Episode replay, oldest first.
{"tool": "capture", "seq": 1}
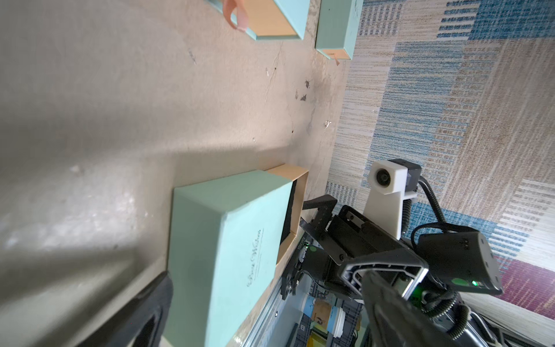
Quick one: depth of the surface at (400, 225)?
9.2 in
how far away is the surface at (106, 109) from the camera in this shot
2.7 in
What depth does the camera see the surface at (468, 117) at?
18.3 in
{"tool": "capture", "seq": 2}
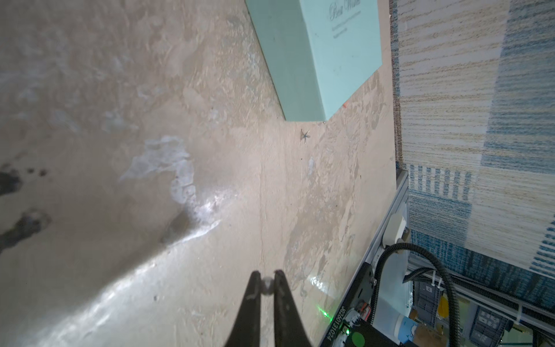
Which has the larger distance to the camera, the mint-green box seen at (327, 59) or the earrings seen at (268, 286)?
the mint-green box
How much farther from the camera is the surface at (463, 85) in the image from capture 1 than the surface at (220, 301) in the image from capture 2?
12.7 in
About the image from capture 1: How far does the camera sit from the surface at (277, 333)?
16.8 in
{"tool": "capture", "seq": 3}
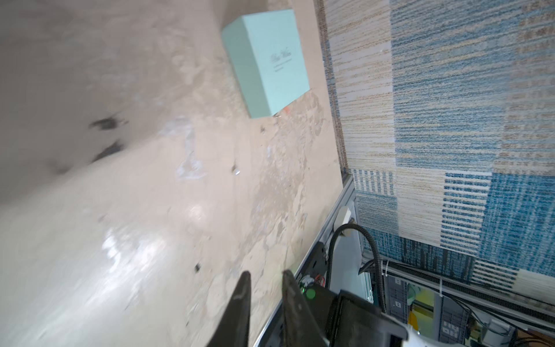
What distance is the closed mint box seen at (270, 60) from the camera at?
8.0 in
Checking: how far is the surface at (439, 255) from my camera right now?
18.8 in
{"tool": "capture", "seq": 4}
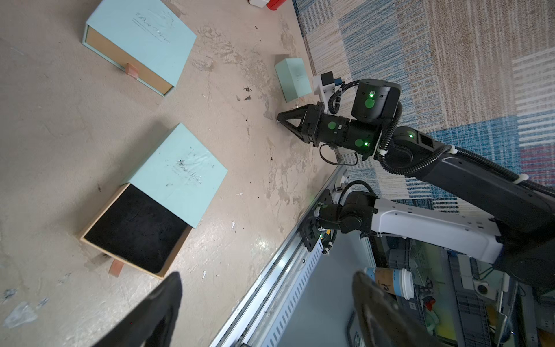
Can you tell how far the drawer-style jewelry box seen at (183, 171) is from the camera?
9.2 in
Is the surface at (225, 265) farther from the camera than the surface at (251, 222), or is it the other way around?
the surface at (251, 222)
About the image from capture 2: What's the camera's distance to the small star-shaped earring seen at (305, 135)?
6.3 in
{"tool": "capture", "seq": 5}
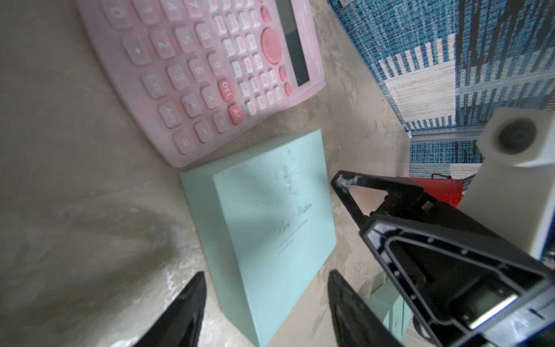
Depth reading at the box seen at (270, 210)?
3.9 in
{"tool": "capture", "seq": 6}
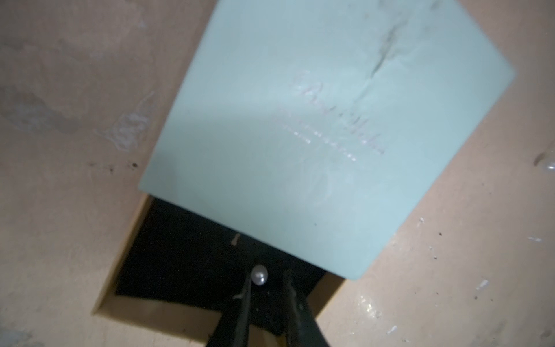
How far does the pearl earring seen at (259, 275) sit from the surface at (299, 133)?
2.6 in
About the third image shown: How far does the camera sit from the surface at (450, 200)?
15.4 in
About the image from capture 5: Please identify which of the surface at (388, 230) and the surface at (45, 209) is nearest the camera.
the surface at (45, 209)
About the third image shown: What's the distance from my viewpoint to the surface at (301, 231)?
13.2 in
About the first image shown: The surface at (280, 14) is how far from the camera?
3.5 in
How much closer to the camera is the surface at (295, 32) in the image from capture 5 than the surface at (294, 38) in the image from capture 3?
3.4 in
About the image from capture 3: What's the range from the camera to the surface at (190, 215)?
7.3 in
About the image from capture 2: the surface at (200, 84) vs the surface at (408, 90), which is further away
the surface at (408, 90)
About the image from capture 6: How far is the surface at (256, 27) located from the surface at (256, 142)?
1.2 in
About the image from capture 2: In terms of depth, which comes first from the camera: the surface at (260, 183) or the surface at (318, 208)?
the surface at (260, 183)
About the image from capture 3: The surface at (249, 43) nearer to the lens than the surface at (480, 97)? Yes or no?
yes
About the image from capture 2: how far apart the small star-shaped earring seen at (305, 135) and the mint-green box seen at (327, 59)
2.3 in
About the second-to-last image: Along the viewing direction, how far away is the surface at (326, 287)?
8.6 in
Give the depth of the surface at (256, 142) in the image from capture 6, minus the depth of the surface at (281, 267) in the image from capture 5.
-1.8 in
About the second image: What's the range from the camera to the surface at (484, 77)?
9.7 in
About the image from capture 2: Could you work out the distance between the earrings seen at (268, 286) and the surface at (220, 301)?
2.7 in
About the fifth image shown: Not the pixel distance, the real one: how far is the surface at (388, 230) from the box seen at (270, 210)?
2.7 in
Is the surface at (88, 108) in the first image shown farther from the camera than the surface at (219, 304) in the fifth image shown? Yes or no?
no
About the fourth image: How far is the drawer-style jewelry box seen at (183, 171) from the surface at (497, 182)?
18.5 in
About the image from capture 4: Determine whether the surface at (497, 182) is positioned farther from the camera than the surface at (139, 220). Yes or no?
yes
